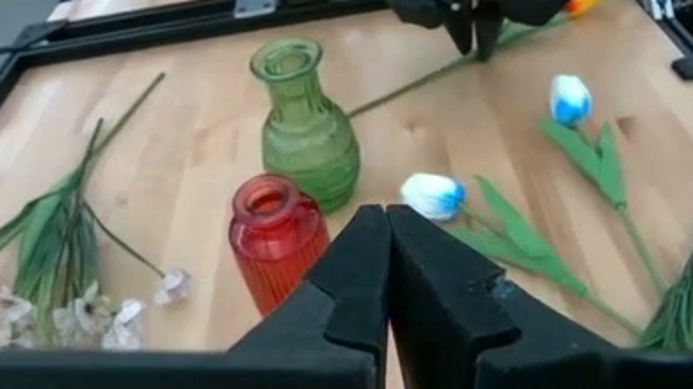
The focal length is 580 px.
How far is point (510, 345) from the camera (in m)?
0.059
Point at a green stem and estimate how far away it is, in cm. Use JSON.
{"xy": [621, 208], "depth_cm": 40.9}
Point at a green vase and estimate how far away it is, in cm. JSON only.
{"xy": [310, 134], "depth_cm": 41.4}
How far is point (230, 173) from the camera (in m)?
0.521
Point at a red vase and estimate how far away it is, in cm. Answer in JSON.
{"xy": [278, 230], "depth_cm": 29.4}
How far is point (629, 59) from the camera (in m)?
0.543
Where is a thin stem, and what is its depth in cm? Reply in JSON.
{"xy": [100, 222], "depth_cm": 50.0}
